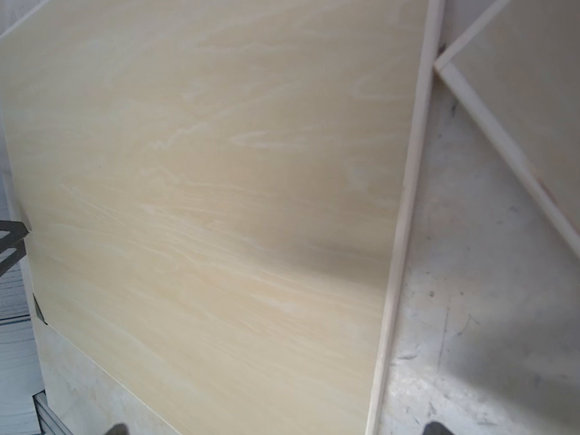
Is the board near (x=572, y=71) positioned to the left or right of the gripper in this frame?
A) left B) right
B)
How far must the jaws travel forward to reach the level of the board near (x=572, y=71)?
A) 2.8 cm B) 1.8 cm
A)
